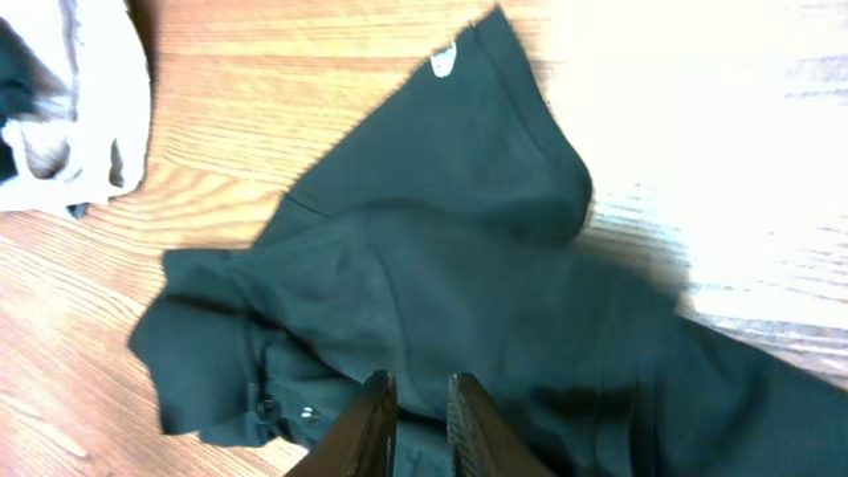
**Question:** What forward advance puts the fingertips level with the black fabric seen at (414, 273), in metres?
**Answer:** It's 0.135 m.

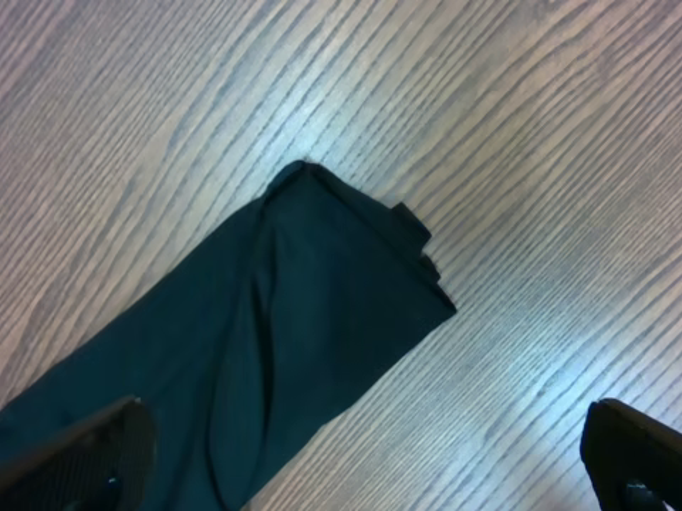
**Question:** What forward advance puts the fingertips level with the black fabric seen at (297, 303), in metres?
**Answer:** It's 0.177 m.

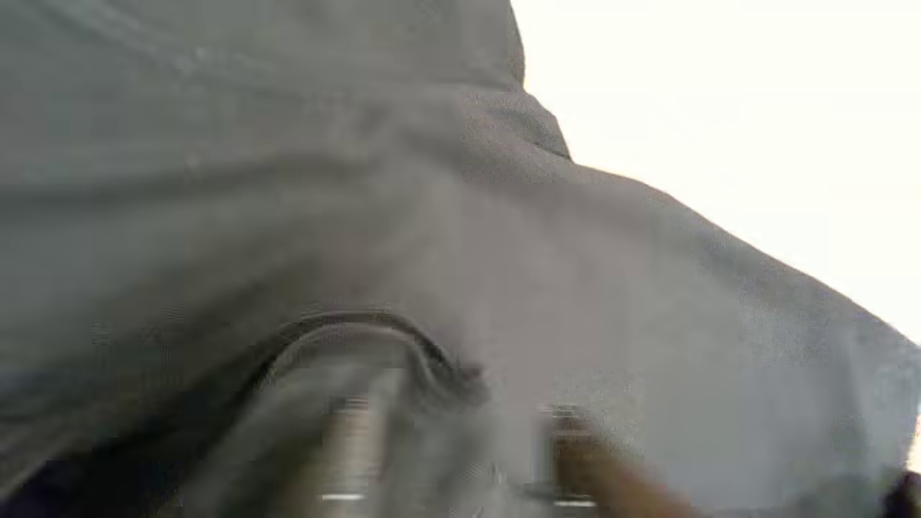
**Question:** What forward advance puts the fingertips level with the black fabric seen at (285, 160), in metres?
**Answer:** It's 0.094 m.

